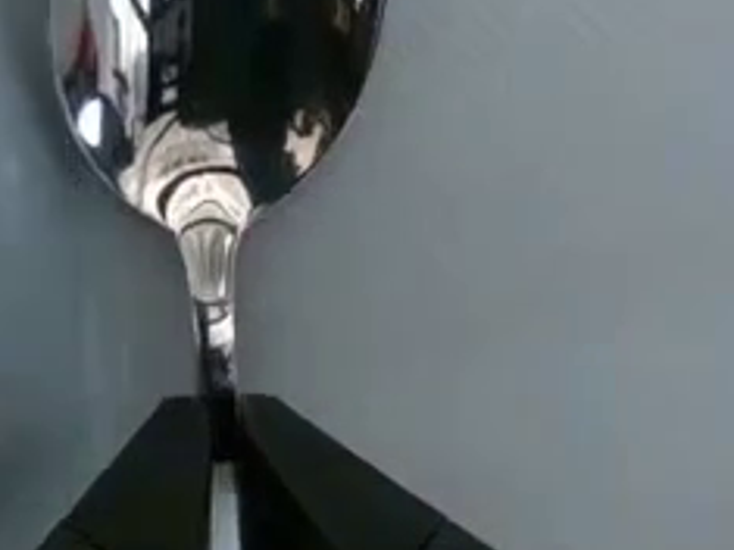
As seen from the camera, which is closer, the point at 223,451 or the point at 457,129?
the point at 223,451

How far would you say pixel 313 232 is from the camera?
11.7cm

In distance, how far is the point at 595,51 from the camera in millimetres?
124

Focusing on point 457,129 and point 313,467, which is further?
point 457,129

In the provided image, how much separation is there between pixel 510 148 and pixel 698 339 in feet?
0.11

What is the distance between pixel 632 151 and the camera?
0.415 ft

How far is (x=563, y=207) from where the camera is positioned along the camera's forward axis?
0.12 meters

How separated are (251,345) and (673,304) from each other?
0.165 feet

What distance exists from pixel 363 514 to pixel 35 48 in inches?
2.39

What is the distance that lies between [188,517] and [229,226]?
3.6cm

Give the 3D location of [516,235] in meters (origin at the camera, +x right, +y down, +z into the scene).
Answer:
(0.016, -0.005, 0.124)

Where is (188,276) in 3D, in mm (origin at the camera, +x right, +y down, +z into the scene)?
(-18, 0, 104)

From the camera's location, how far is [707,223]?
13.0 centimetres

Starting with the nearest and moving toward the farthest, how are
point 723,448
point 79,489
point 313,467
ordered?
point 313,467 < point 79,489 < point 723,448

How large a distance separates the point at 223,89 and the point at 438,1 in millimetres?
32

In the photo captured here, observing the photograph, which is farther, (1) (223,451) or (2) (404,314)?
(2) (404,314)

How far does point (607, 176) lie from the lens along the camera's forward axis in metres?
0.13

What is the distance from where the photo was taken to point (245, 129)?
100 millimetres

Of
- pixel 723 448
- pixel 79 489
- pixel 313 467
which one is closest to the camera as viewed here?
pixel 313 467

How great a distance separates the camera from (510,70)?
0.12 meters

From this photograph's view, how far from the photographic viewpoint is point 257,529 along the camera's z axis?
0.294 ft

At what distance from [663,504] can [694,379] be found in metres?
0.02

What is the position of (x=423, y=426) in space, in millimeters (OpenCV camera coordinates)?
(6, 18, 124)
